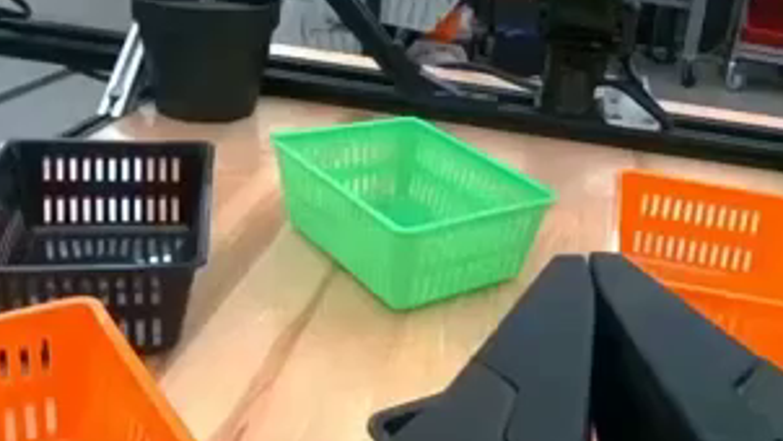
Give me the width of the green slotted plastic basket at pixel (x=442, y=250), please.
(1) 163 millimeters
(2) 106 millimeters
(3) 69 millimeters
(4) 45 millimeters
1
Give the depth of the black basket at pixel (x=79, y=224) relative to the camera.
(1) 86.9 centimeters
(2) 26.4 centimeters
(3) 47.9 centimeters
3
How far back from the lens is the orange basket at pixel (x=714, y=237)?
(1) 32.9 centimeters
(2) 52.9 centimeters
2
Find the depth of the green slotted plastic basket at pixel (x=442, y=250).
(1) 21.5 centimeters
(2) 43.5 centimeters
2
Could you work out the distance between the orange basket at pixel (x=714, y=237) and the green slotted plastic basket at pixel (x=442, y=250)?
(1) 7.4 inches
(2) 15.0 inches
1
